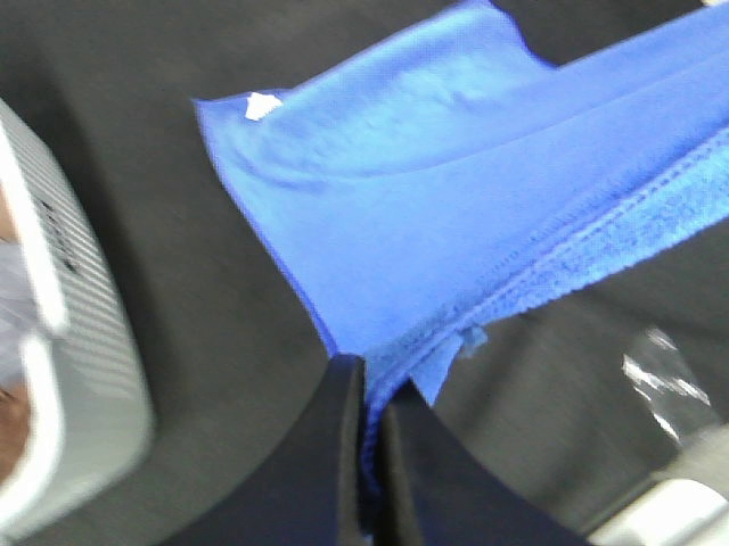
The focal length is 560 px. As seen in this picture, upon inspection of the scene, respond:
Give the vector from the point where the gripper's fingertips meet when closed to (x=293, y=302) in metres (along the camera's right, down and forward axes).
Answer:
(-0.061, 0.016, 0.376)

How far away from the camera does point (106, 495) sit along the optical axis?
1.475 ft

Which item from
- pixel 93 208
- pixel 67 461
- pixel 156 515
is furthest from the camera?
pixel 93 208

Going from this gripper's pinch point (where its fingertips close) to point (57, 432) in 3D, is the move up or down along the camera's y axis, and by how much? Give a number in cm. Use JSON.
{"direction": "down", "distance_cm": 5.9}

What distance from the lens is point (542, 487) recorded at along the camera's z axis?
1.485ft

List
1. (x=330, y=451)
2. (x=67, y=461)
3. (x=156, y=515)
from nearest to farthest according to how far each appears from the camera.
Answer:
(x=330, y=451) < (x=67, y=461) < (x=156, y=515)

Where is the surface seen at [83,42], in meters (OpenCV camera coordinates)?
(-0.281, -0.208, 0.572)

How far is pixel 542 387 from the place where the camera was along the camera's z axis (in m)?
0.476

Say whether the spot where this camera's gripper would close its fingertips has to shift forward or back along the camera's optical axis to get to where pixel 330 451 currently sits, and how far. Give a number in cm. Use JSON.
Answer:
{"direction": "back", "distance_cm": 4.1}

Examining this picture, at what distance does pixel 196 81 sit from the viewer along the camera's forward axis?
56.0cm

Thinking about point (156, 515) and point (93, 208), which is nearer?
point (156, 515)

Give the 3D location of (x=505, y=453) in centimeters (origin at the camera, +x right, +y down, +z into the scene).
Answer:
(11.6, 16.7, 46.1)

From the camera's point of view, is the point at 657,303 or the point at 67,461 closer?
the point at 67,461

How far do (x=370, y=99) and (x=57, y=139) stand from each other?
0.301 m

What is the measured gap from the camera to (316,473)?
74mm

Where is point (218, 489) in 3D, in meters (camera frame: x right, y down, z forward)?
(-0.115, 0.193, 0.452)

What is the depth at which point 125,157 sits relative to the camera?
1.757ft

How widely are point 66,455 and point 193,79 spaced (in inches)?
15.36

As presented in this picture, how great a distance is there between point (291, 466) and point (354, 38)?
556mm

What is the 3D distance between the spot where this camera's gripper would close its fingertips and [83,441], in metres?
0.243

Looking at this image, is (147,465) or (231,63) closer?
(147,465)

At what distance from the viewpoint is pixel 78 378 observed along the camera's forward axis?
1.025ft

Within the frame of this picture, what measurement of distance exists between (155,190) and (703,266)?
1.646 feet

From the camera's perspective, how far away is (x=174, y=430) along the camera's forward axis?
464 millimetres

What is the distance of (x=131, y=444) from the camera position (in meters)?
0.391

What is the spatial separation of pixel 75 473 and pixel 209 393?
6.64 inches

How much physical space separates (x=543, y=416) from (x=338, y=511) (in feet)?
1.462
